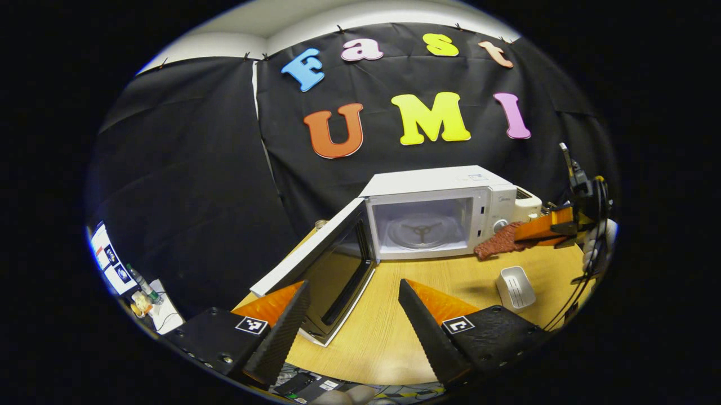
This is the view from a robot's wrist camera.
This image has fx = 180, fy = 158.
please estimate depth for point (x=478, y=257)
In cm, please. ~41.0 cm
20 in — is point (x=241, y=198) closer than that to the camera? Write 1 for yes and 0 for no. 0
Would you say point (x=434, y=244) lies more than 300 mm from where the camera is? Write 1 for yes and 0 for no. 1
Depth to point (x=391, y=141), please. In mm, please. ~755 mm
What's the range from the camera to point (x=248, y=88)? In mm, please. ~641 mm
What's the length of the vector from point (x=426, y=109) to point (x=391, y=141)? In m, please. ~0.247 m
